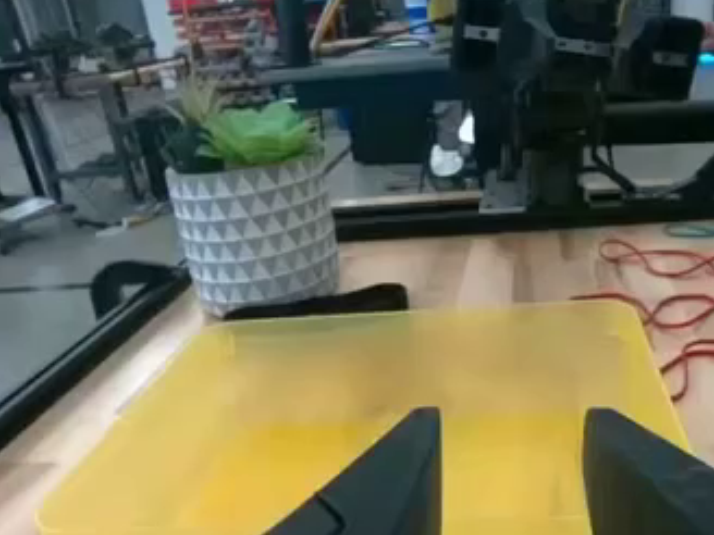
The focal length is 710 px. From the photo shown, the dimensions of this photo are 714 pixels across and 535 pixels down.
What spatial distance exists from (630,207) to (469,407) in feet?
0.95

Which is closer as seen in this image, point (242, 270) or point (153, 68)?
point (242, 270)

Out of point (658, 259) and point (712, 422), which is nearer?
point (712, 422)

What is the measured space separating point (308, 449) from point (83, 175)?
2.98 meters

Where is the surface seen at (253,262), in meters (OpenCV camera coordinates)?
(-0.066, -0.003, 0.477)

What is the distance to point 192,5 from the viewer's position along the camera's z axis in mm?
3408

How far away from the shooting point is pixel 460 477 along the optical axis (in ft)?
0.98

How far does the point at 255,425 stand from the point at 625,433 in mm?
289

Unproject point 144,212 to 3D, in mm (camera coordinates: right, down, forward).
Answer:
(-849, -219, 3024)

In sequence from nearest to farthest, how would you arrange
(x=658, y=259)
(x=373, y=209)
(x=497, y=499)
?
1. (x=497, y=499)
2. (x=658, y=259)
3. (x=373, y=209)

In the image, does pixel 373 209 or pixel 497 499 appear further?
pixel 373 209

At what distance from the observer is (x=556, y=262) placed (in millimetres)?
473

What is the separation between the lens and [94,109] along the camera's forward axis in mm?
3129

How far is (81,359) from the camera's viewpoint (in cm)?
44.4

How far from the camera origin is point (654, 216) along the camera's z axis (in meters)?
0.55

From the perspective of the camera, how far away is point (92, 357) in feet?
1.49

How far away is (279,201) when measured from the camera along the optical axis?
0.47 m

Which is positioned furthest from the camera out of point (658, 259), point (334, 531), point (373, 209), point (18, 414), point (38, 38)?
point (38, 38)

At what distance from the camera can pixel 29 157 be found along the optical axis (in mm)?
2985

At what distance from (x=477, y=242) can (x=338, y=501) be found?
0.46 m

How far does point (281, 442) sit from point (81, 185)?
2979 mm

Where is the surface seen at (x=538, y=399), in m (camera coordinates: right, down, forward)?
(0.088, 0.064, 0.329)

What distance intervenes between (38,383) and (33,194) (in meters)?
2.87
